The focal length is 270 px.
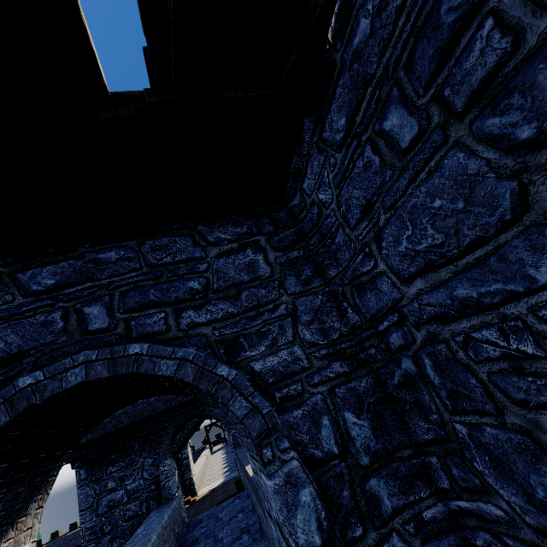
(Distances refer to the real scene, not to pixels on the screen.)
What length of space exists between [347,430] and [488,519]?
1.28 m

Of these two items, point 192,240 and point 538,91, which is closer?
point 538,91

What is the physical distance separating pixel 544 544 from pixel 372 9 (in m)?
4.12

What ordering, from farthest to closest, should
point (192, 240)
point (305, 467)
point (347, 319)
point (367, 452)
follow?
point (192, 240), point (347, 319), point (367, 452), point (305, 467)

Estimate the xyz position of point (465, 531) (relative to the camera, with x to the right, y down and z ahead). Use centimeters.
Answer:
(176, 236, 250)

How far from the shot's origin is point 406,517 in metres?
2.62

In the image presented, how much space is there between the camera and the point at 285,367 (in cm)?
310

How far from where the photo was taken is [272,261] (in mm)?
3756

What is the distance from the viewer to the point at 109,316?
120 inches

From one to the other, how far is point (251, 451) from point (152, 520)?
9318 mm

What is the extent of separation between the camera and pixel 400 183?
2.27m

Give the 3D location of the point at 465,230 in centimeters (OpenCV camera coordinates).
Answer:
(132, -30, 188)

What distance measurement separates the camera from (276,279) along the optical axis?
3.63 m

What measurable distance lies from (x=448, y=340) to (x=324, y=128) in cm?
242

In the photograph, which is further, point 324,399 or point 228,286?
point 228,286

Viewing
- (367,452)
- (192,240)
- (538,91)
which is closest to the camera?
(538,91)

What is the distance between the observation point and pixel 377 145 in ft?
7.82

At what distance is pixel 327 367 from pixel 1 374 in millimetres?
3288

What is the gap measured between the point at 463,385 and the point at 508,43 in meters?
2.27

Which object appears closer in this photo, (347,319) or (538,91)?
(538,91)

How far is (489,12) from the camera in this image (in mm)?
1460

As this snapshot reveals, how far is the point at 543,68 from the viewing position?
1.33 meters

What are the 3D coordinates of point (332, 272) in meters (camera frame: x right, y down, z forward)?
(0.75, -0.02, 3.52)
